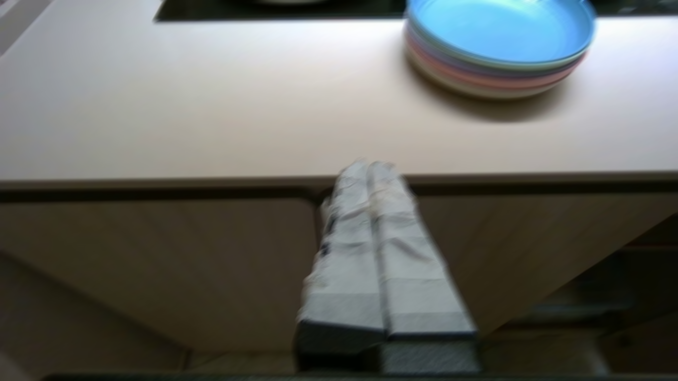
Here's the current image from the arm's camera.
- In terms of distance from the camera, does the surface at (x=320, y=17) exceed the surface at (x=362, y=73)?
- Yes.
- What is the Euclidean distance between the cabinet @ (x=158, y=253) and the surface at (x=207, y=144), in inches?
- About 7.6 inches.
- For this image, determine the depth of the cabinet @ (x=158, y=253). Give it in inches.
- About 17.6 inches.
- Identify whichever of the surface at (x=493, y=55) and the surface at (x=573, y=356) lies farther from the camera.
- The surface at (x=573, y=356).
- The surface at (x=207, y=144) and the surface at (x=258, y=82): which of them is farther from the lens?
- The surface at (x=258, y=82).
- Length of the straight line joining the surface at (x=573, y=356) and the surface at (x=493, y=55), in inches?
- About 43.6 inches.
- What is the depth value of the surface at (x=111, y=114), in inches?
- About 14.6 inches.
